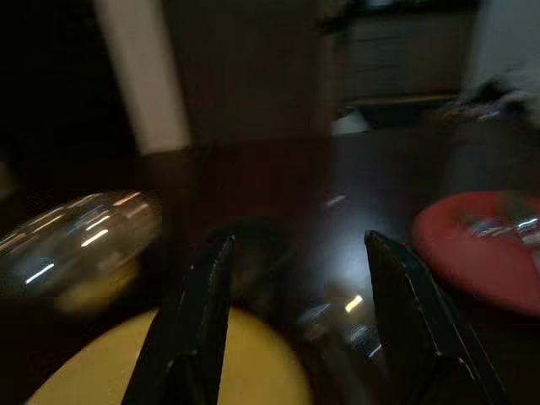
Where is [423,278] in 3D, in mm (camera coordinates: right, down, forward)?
(34, 18, 77)

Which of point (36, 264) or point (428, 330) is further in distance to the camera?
point (36, 264)

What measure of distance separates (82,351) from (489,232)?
1.367ft

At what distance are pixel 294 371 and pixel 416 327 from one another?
0.672 ft

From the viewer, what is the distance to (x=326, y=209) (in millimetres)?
452

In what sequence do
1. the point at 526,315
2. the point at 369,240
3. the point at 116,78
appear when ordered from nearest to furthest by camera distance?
the point at 369,240 → the point at 526,315 → the point at 116,78

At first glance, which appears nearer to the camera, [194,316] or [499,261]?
[194,316]

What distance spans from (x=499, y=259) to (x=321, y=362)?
0.215 metres

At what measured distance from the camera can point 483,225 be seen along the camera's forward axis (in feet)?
1.271

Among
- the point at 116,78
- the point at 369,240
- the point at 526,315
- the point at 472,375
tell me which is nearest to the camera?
the point at 472,375

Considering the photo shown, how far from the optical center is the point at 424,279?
0.252 ft

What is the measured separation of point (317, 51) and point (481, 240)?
0.801m

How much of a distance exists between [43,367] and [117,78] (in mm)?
866

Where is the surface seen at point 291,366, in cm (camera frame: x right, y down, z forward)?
(1.4, 12.2, 25.3)

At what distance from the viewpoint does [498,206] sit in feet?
1.354

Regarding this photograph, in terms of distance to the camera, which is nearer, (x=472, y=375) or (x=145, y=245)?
(x=472, y=375)

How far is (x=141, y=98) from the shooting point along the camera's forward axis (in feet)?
3.275

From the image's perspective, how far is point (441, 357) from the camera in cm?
6.3

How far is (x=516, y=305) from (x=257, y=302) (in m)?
0.215

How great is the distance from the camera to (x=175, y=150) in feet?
2.484

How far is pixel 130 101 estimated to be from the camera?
99.6 centimetres

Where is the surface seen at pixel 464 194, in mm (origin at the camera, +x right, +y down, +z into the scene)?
(251, -8, 445)

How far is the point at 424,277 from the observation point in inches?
3.05
